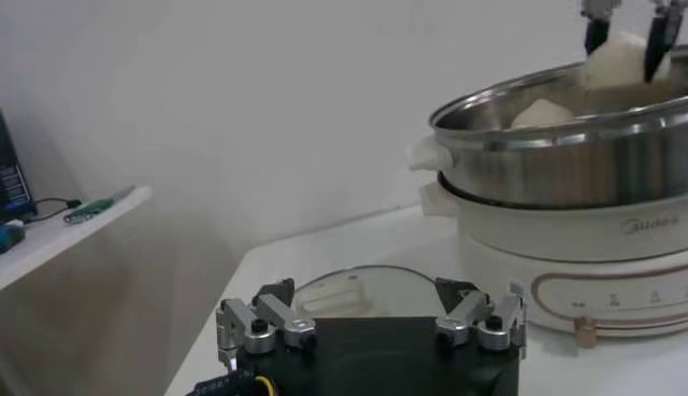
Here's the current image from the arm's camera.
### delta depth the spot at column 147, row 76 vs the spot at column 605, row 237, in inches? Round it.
16 inches

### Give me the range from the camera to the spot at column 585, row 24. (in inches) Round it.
24 inches

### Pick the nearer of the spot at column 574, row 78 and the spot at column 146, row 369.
The spot at column 574, row 78

